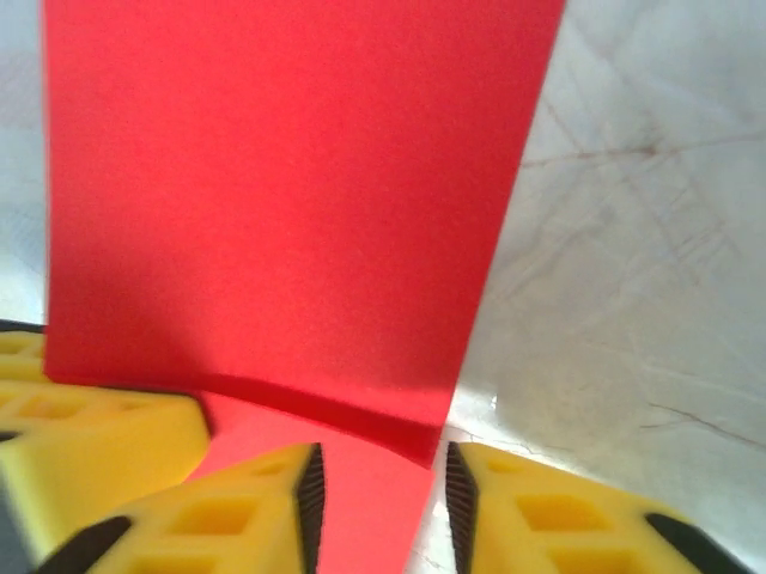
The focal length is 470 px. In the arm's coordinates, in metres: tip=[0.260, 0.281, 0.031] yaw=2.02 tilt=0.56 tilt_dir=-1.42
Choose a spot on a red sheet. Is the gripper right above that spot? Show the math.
Red sheet: at (283, 173)
Where the gripper would land: (428, 417)
Error right in the image ~ -0.034 m
Error up in the image ~ 0.054 m
Image right, in the arm's axes = (cos(yaw), sin(yaw)) = (cos(2.02), sin(2.02)) = (-0.434, 0.901)
Image up, in the arm's axes = (-sin(yaw), cos(yaw)) = (-0.901, -0.434)
Move = error right * image right + error up * image up = -0.034 * (-0.434, 0.901) + 0.054 * (-0.901, -0.434) = (-0.034, -0.054) m
Goal = tip + move = (0.260, 0.281) + (-0.034, -0.054) = (0.226, 0.227) m
Length of the move = sqrt((-0.034)**2 + (-0.054)**2) = 0.064 m
Lined up (within 0.02 m)? 0.064 >= 0.02, so no
